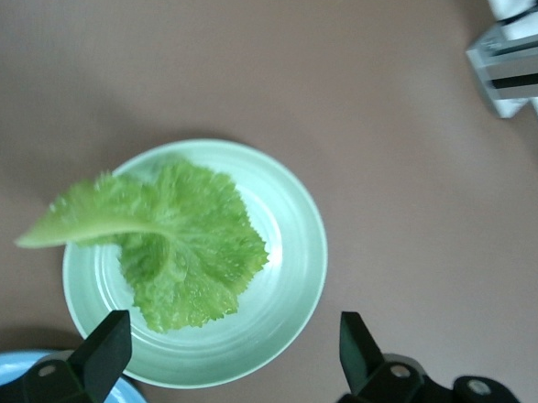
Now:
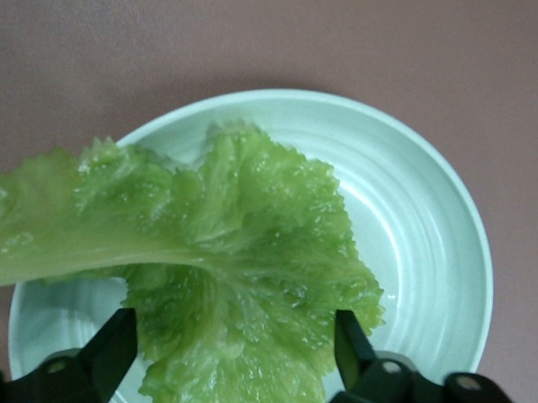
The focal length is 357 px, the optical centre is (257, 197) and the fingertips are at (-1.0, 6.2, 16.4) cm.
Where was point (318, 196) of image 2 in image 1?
[224, 193]
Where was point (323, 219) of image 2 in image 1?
[228, 205]
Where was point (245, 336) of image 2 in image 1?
[188, 270]
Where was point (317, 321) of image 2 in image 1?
[232, 264]
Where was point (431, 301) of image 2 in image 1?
[294, 247]
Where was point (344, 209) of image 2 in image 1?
[240, 199]
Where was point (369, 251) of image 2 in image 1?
[258, 221]
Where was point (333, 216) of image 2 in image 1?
[234, 203]
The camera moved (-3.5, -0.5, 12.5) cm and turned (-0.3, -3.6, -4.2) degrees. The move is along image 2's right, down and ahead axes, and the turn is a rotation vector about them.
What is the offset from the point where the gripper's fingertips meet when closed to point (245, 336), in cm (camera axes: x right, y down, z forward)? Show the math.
Same point in image 1: (188, 270)
Lens distortion: small
Corrected for the turn = (188, 270) rotated by (0.3, 3.6, 4.2) degrees = (206, 263)
Parallax in y = 263 - 336 = -73 px
Pixels from centre = 263 - 197 = 66 px
Depth = (focal length * move down - pixels from centre * move ahead) / parallax = (357 * (-0.5) - 66 * 12.5) / (-73) = (-178.5 - 825) / (-73) = -1003.5 / (-73) = 13.7 cm
Right of the camera = (x - centre x) * depth / focal length = (245 - 257) * 13.7 / 357 = -0.5 cm
Down from the camera = (y - centre y) * depth / focal length = (336 - 197) * 13.7 / 357 = 5.3 cm
Offset = (right, down, depth) - fingertips = (-0.5, 5.3, 13.7) - (-1.0, 6.2, 16.4) = (0.5, -0.9, -2.7) cm
Between the fingers? maybe
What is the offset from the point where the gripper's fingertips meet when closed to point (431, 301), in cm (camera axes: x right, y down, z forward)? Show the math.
Same point in image 1: (294, 247)
Lens distortion: small
Corrected for the turn = (294, 247) rotated by (0.3, 3.6, 4.2) degrees = (313, 249)
Parallax in x = 313 - 431 = -118 px
Pixels from centre = 313 - 257 = 56 px
Depth = (focal length * move right - pixels from centre * move ahead) / parallax = (357 * (-3.5) - 56 * 12.5) / (-118) = (-1249.5 - 700) / (-118) = -1949.5 / (-118) = 16.5 cm
Right of the camera = (x - centre x) * depth / focal length = (431 - 257) * 16.5 / 357 = 8.0 cm
Down from the camera = (y - centre y) * depth / focal length = (301 - 197) * 16.5 / 357 = 4.8 cm
Offset = (right, down, depth) - fingertips = (8.0, 4.8, 16.5) - (-1.0, 6.2, 16.4) = (9.0, -1.4, 0.1) cm
Between the fingers? no
